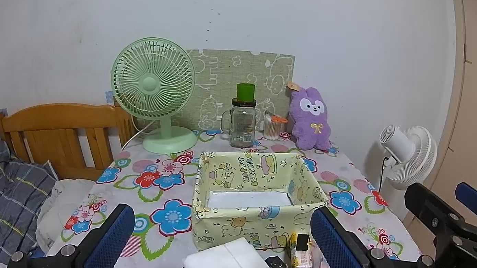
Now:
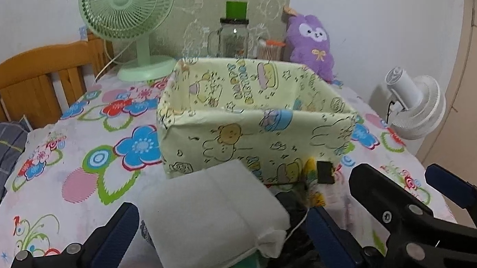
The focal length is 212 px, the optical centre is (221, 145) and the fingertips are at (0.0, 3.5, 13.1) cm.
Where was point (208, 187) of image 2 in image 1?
[226, 255]
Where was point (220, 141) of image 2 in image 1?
[233, 225]
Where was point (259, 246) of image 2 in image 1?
out of view
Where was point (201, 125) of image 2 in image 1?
[221, 217]
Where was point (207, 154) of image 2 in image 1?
[224, 232]
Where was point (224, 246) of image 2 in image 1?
out of view
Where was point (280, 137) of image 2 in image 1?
[272, 221]
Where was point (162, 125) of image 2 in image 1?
[196, 217]
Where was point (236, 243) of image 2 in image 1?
out of view
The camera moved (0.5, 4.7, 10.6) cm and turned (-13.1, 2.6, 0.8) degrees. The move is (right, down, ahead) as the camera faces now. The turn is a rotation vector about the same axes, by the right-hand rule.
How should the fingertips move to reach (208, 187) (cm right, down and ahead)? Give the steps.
Match in image 1: (226, 255)
Lens distortion: too large to triangulate
Depth ≈ 14.4 cm
Right of the camera = (x - centre x) × depth / focal length = (208 - 221) × 14.4 / 212 = -0.9 cm
Down from the camera = (y - centre y) × depth / focal length = (187 - 145) × 14.4 / 212 = 2.9 cm
Offset = (right, down, depth) - fingertips = (-0.9, 2.9, 14.4) - (0.0, 3.5, 13.1) = (-0.9, -0.6, 1.3) cm
Would closing now pinch that exact spot? maybe
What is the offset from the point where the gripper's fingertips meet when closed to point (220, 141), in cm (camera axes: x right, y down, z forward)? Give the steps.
Match in image 1: (233, 225)
Lens distortion: too large to triangulate
Depth ≈ 18.5 cm
Right of the camera = (x - centre x) × depth / focal length = (220 - 221) × 18.5 / 212 = -0.1 cm
Down from the camera = (y - centre y) × depth / focal length = (141 - 145) × 18.5 / 212 = -0.3 cm
Offset = (right, down, depth) - fingertips = (-0.1, -0.3, 18.5) - (0.0, 3.5, 13.1) = (-0.1, -3.8, 5.4) cm
Would closing now pinch that exact spot? no
